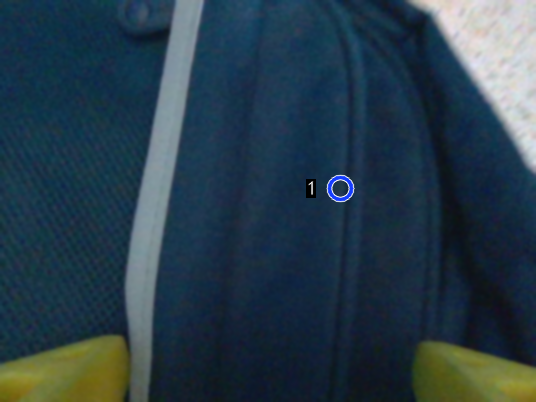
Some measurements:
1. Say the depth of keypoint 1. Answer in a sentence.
I'd estimate 0.101 meters.
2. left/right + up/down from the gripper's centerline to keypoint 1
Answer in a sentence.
Slide 0.019 meters to the right and 0.036 meters up.
